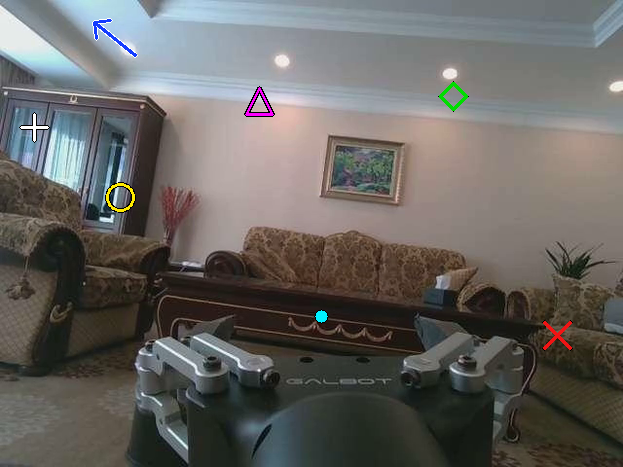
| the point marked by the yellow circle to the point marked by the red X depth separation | 1.61 m |
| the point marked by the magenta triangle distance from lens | 4.04 m |
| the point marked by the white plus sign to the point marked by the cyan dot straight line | 3.79 m |
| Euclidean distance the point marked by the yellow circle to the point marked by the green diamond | 3.42 m |
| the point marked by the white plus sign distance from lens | 3.79 m |
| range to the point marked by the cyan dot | 1.66 m |
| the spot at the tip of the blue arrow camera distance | 3.34 m |
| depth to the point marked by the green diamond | 3.80 m |
